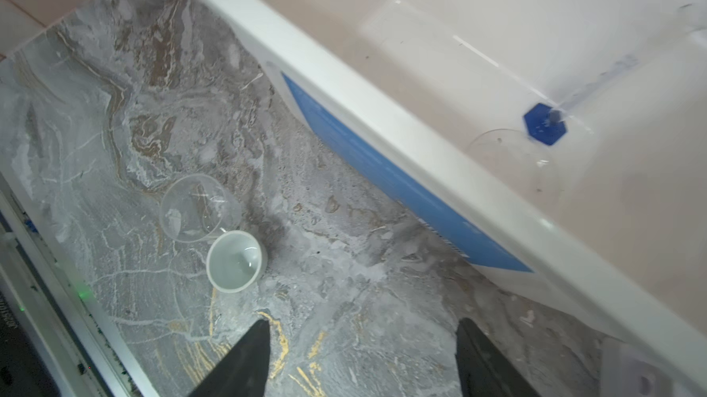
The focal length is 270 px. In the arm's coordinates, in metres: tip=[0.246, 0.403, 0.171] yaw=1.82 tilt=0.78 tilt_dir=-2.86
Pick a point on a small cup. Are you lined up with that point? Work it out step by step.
Small cup: pixel (236, 258)
Going straight down, the gripper lands at: (364, 296)
Gap right in the image ≈ -0.116 m
Gap up in the image ≈ 0.031 m
Image right, in the arm's axes = (cos(yaw), sin(yaw)) = (cos(1.82), sin(1.82)) = (-0.247, 0.969)
Image up, in the arm's axes = (-sin(yaw), cos(yaw)) = (-0.969, -0.247)
Move = gap right * image right + gap up * image up = -0.116 * (-0.247, 0.969) + 0.031 * (-0.969, -0.247) = (-0.001, -0.120) m
New position = tip + move = (0.246, 0.403) + (-0.001, -0.120) = (0.245, 0.283) m
Length of the move = sqrt((-0.001)^2 + (-0.120)^2) = 0.120 m
Lined up (within 0.02 m)? 0.120 >= 0.02, so no
